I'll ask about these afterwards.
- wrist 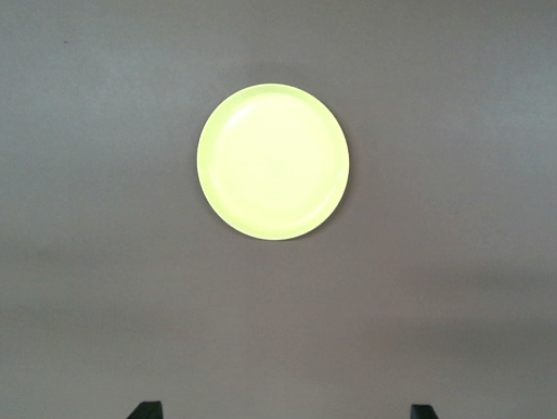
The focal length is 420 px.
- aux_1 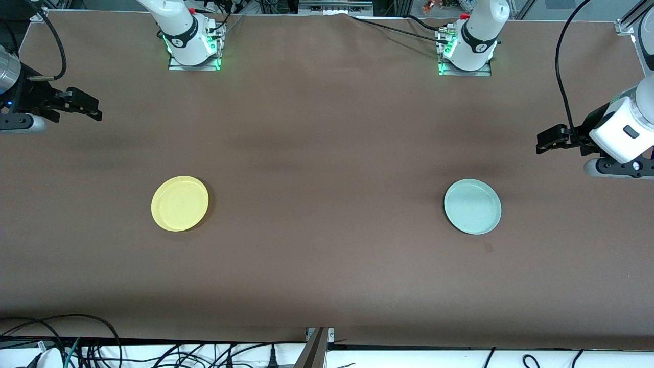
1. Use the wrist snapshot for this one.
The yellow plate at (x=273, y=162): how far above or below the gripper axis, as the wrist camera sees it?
Up 0.141 m
